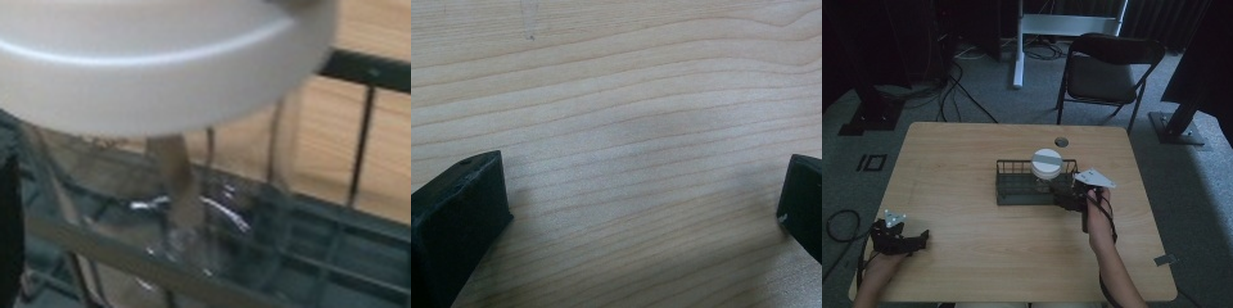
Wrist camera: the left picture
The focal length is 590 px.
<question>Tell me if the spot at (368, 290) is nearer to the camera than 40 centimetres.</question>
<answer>yes</answer>
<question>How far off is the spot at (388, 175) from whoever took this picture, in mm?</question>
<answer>280</answer>
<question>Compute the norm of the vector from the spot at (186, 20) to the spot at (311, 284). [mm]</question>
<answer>129</answer>
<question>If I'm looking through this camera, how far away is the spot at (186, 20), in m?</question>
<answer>0.096</answer>
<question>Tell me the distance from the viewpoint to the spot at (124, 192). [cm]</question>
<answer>12.6</answer>
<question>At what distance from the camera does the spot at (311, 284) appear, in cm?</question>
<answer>19.9</answer>
